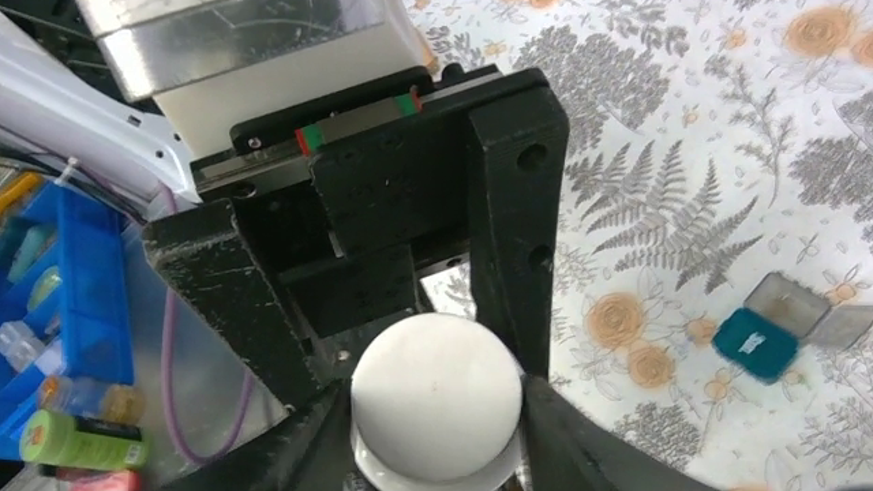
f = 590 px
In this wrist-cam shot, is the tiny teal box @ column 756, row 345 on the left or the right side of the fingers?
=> Hmm, right.
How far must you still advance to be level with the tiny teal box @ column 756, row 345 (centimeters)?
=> Around 11.7 cm to go.
